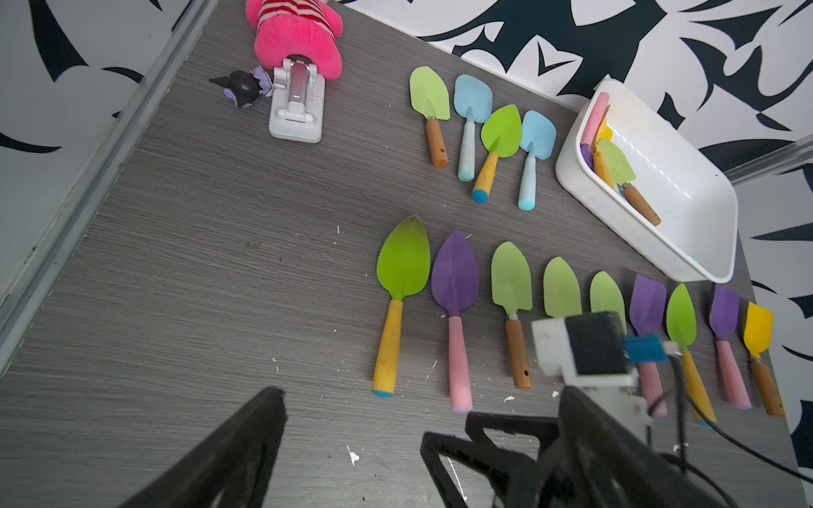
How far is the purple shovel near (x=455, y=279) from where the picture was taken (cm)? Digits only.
39.4
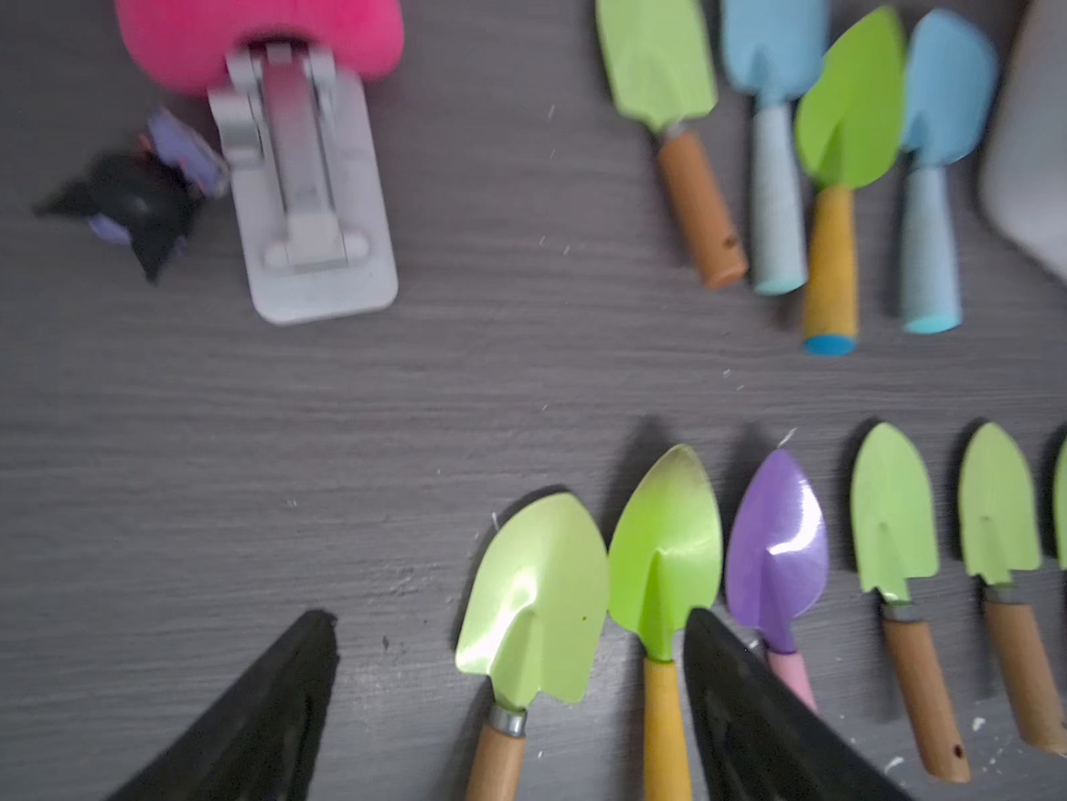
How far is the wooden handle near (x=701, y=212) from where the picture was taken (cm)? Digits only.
23.4
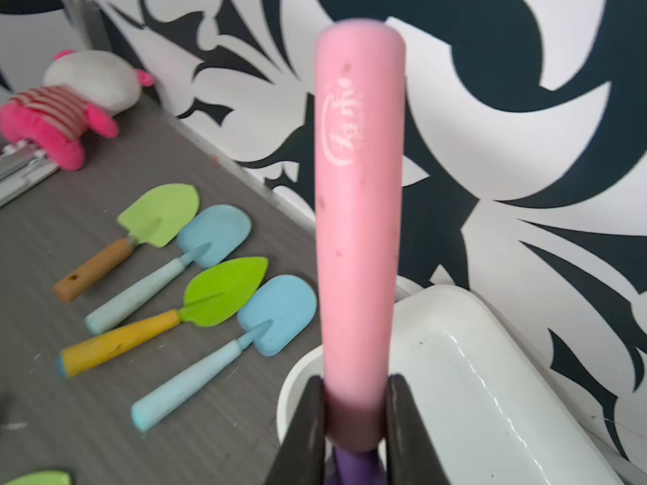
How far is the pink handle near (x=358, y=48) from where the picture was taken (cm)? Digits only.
7.0
